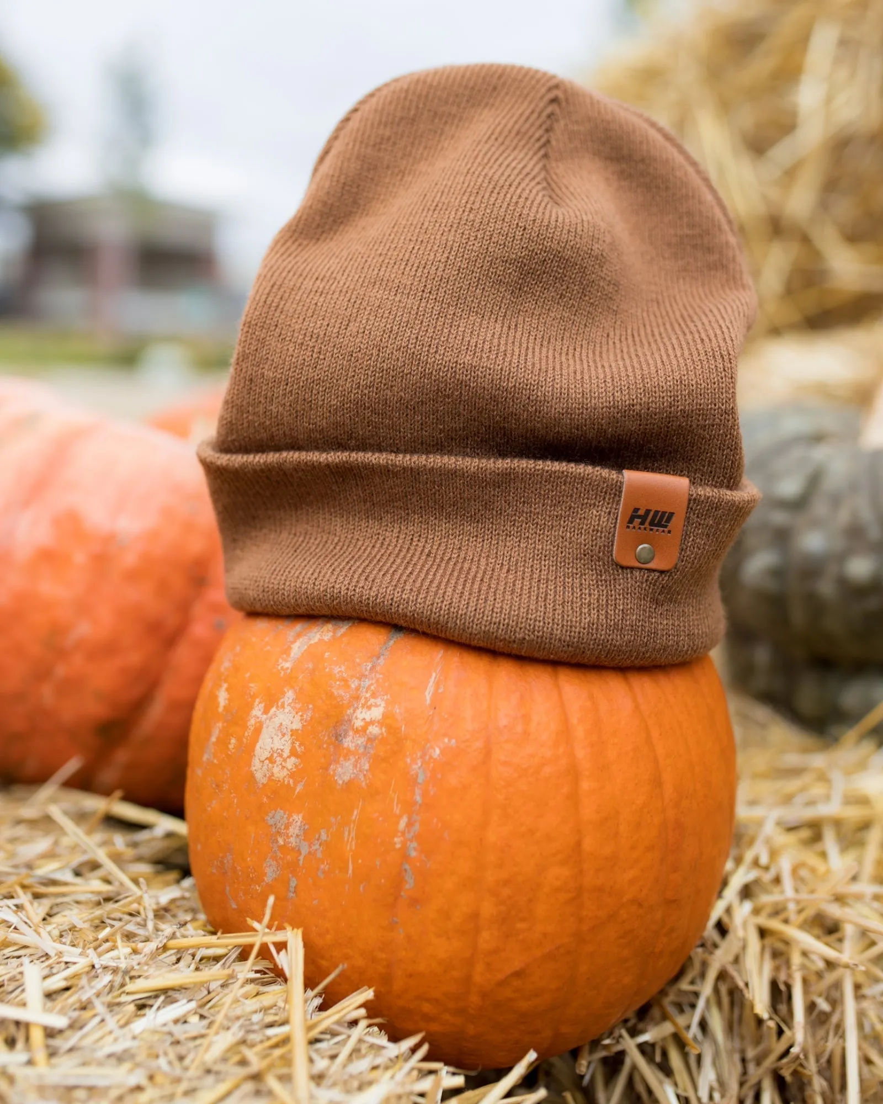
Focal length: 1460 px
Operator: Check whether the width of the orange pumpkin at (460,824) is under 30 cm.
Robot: Yes
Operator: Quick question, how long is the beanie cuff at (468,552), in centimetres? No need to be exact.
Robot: 20
